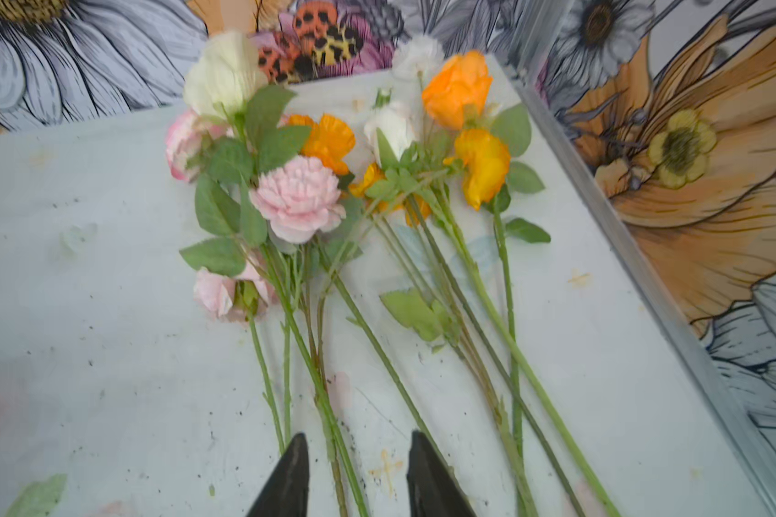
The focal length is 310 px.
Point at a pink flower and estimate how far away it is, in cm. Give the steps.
Location: (294, 197)
Endpoints: (267, 219), (337, 180)
Apparent size = √((337 - 267)² + (219 - 180)²) = 80 px
Real size ≈ 5.8 cm
Depth = focal length × real size / apparent size = 310 × 5.8 / 80 = 22.5 cm
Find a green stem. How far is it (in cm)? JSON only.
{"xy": [472, 267], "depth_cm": 27.6}
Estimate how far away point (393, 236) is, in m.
0.306
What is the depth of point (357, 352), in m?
0.260
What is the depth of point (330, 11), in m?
0.365
